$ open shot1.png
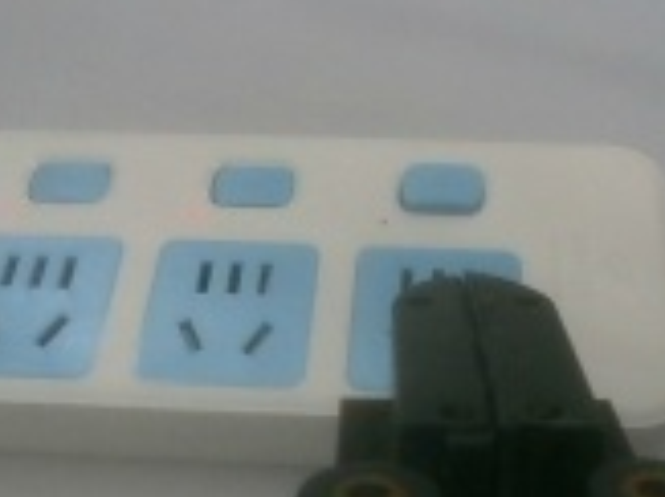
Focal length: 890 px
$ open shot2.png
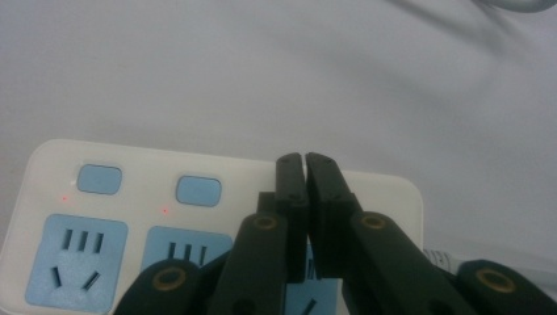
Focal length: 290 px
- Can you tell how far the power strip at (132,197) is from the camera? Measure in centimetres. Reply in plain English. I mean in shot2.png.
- Around 11.6 cm.
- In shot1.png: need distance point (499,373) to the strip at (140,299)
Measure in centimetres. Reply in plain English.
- Straight line: 11.0 cm.
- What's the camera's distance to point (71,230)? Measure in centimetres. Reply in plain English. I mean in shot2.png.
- It's about 11.3 cm away.
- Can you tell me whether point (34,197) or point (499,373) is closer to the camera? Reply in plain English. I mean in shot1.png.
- Point (499,373) is nearer.
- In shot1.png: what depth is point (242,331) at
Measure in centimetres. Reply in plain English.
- About 17.9 cm from the camera.
